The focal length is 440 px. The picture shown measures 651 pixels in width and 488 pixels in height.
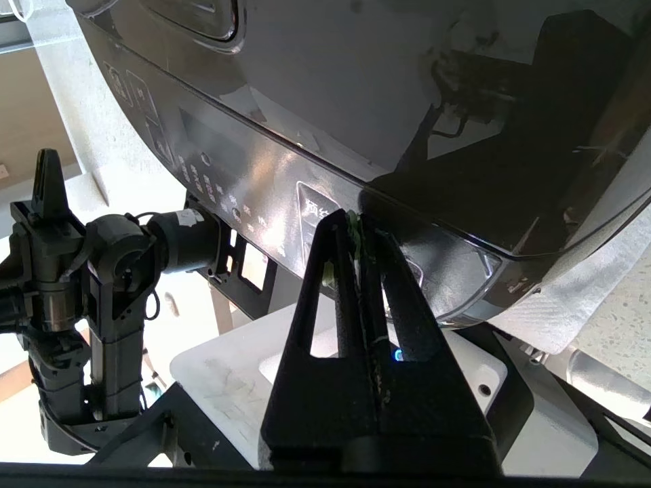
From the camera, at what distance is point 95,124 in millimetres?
882

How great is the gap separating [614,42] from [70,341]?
1.960 ft

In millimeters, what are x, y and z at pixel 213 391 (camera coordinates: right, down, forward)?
(-73, 96, 284)

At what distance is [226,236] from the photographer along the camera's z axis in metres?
0.600

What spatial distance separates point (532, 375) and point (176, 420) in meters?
0.283

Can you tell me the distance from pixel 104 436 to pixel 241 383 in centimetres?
42.2

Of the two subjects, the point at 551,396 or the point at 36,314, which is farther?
the point at 36,314

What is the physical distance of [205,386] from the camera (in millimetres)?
286

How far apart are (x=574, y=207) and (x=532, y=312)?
0.910 ft

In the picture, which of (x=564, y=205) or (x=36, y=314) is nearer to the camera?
(x=564, y=205)

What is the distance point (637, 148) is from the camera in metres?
0.080

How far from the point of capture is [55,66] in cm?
90.9

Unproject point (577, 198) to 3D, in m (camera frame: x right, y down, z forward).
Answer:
(0.051, -0.009, 0.089)

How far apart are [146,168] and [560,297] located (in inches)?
27.65

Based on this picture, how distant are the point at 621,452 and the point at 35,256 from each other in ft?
1.836

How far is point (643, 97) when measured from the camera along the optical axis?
0.072m

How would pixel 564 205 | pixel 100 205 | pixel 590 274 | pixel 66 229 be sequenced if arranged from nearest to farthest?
pixel 564 205, pixel 590 274, pixel 66 229, pixel 100 205

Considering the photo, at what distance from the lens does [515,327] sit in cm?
35.9

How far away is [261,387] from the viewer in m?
0.296

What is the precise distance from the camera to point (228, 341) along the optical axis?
0.326 m

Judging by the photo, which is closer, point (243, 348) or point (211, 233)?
point (243, 348)

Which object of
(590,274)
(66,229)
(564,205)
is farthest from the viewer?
(66,229)

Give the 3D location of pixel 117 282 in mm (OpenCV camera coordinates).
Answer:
(-252, 46, 522)
